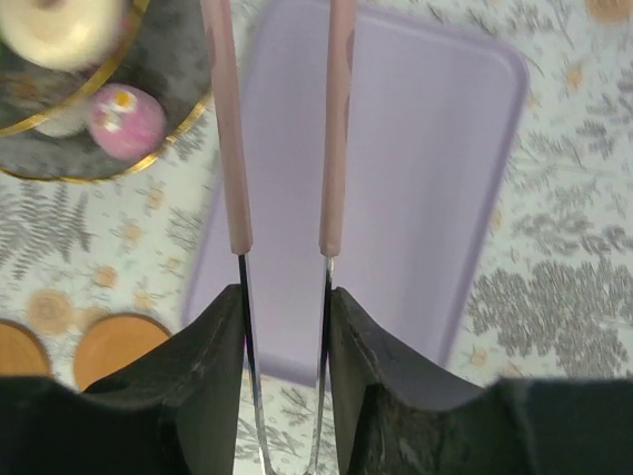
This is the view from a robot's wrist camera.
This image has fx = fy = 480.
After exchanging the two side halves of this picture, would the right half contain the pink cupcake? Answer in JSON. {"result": "yes"}
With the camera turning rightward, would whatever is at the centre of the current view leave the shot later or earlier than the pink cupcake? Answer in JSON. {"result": "later"}
